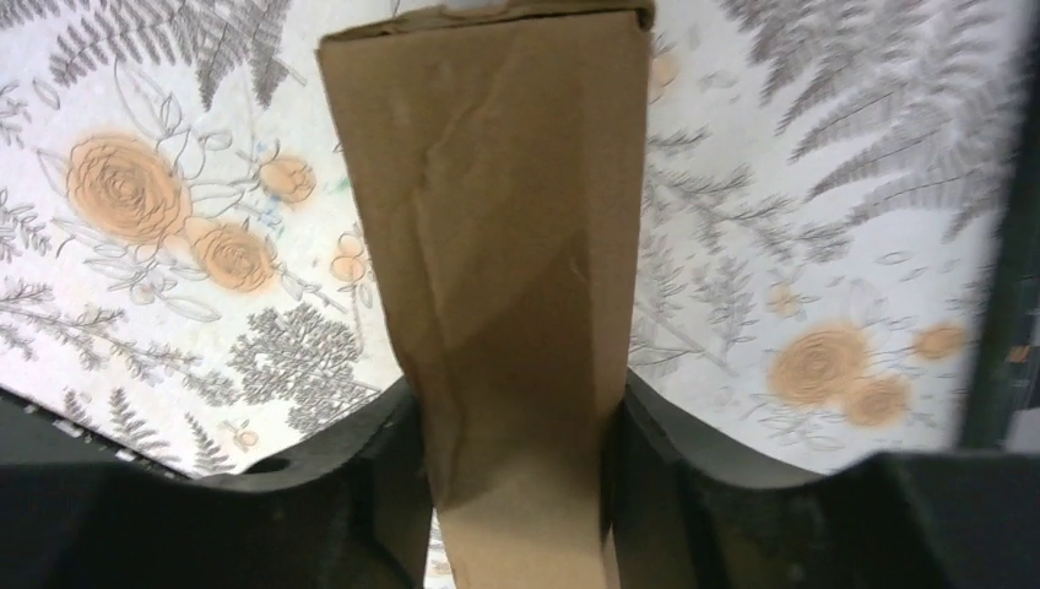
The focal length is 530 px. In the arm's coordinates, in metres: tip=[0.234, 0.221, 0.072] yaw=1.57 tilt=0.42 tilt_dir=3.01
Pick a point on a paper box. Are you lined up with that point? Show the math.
Paper box: pixel (503, 246)
Going straight down, the gripper lands at: (522, 365)
Gap right in the image ≈ -0.004 m
Gap up in the image ≈ 0.050 m
Image right, in the arm's axes = (cos(yaw), sin(yaw)) = (cos(1.57), sin(1.57)) = (0.001, 1.000)
Image up, in the arm's axes = (-sin(yaw), cos(yaw)) = (-1.000, 0.001)
Move = gap right * image right + gap up * image up = -0.004 * (0.001, 1.000) + 0.050 * (-1.000, 0.001) = (-0.050, -0.004) m
New position = tip + move = (0.234, 0.221) + (-0.050, -0.004) = (0.184, 0.217) m
Distance to move = sqrt((-0.050)^2 + (-0.004)^2) = 0.050 m
Lined up (within 0.02 m)? 0.050 >= 0.02, so no
